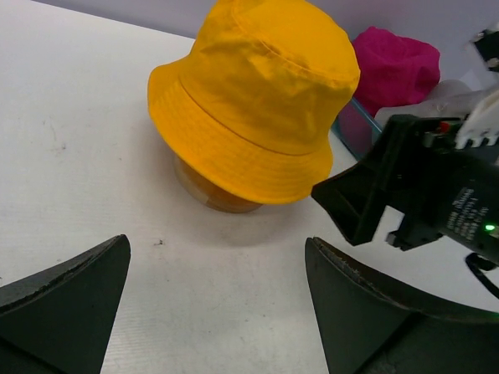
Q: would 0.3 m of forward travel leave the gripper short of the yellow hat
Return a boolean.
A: False
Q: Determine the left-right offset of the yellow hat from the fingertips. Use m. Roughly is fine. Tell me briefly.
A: 0.02 m right or so.
